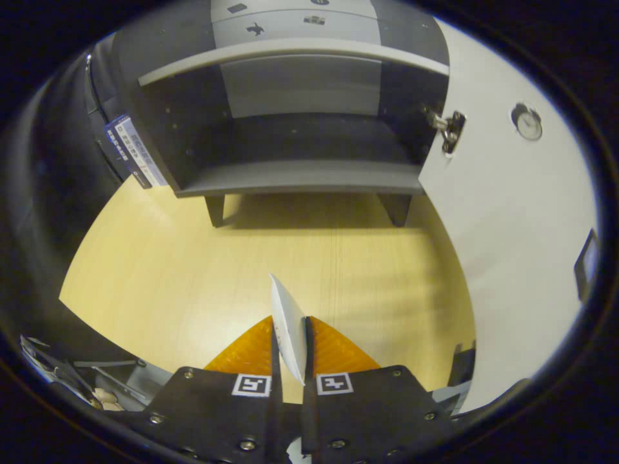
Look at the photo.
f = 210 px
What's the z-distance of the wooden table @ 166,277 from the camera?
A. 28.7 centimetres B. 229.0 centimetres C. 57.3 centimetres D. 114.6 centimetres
A
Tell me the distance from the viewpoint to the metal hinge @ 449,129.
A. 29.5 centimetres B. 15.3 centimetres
B
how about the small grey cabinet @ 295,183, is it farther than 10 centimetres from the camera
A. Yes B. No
A
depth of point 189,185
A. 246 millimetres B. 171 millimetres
A
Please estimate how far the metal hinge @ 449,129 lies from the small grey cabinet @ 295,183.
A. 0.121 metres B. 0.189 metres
B
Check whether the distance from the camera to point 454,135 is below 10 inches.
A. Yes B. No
A
